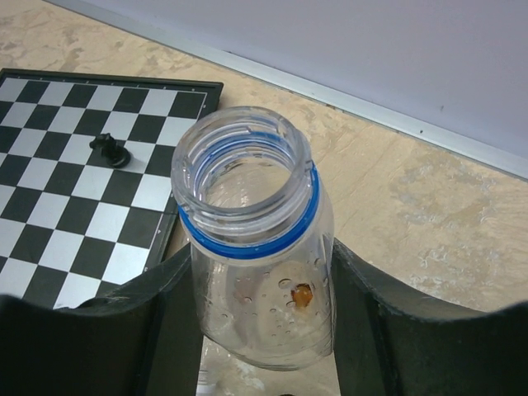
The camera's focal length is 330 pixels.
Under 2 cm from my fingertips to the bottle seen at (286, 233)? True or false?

False

